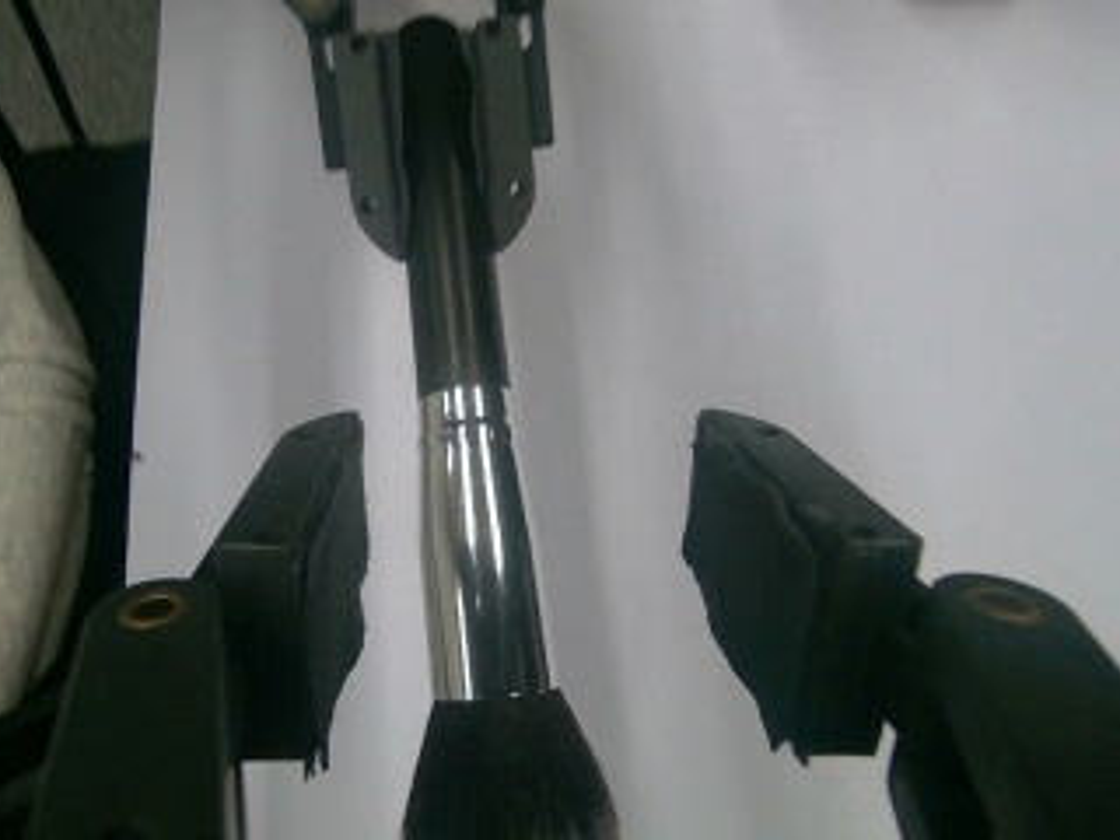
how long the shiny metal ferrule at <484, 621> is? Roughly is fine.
0.05 metres

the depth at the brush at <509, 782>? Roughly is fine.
0.10 metres

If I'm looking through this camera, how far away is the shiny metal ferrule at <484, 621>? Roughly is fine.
0.11 metres

